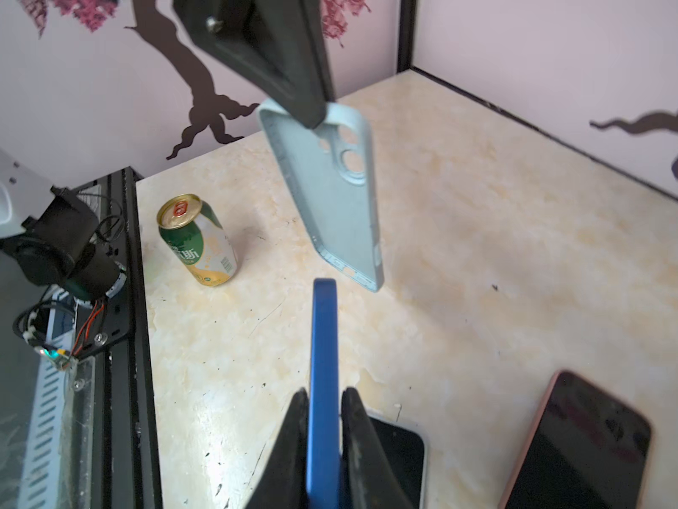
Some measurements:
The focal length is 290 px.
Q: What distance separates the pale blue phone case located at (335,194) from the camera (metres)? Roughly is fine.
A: 0.18 m, roughly.
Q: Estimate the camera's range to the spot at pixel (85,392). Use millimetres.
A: 325 mm.
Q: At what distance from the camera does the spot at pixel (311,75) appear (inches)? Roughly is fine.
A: About 5 in.
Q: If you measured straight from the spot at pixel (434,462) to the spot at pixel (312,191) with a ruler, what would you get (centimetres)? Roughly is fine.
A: Best guess: 25 cm.
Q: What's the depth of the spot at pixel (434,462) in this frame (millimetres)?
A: Approximately 269 mm.
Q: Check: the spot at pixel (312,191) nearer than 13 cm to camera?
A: No
